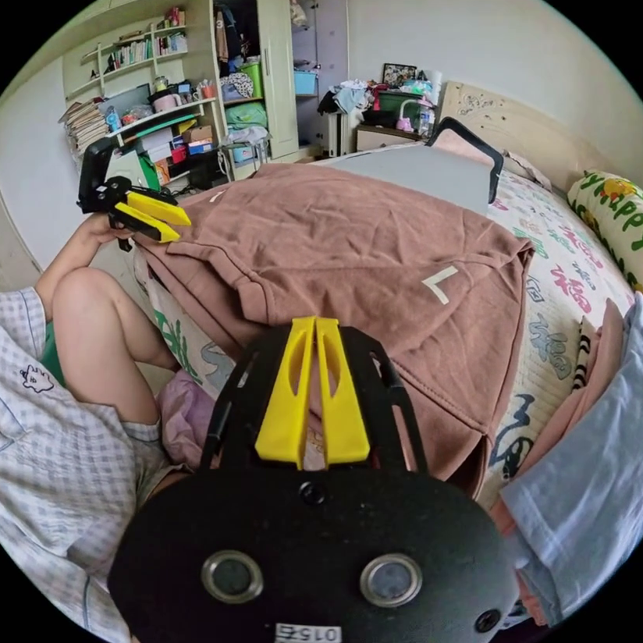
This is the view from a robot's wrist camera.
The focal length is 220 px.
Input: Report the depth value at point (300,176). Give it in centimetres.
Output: 38.0cm
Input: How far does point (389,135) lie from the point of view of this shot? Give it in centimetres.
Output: 139.3cm
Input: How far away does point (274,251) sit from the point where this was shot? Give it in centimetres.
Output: 25.1cm
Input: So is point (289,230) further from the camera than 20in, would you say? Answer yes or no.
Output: No
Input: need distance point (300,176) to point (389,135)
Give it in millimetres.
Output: 1719mm
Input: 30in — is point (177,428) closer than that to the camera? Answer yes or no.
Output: Yes
